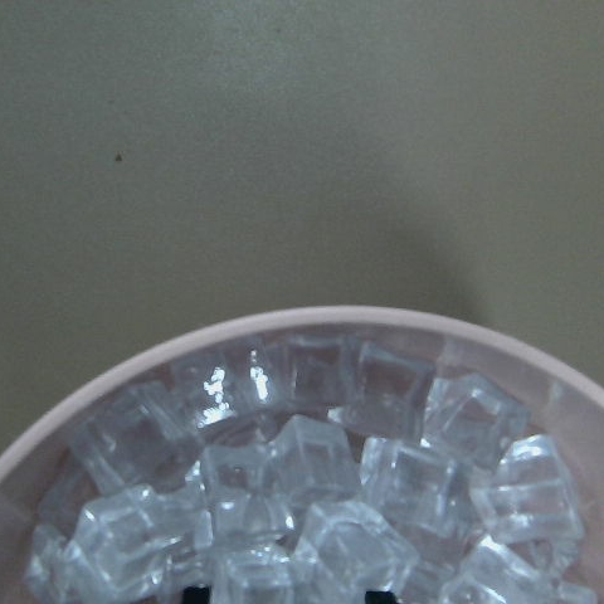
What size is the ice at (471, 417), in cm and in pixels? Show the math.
Physical span ≈ 2.9 cm
Edge pixels: (428, 398), (518, 438)
Apparent span = √((518 − 428)² + (438 − 398)²) = 98 px
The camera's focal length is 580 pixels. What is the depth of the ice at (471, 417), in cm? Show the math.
Depth = focal length × physical span / apparent span = 580 × 2.9 / 98 = 17.2 cm
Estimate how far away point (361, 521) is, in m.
0.155
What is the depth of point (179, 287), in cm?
21.8
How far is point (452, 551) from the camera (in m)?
0.157
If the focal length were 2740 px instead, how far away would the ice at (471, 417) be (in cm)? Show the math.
Depth = focal length × physical span / apparent span = 2740 × 2.9 / 98 = 81.1 cm
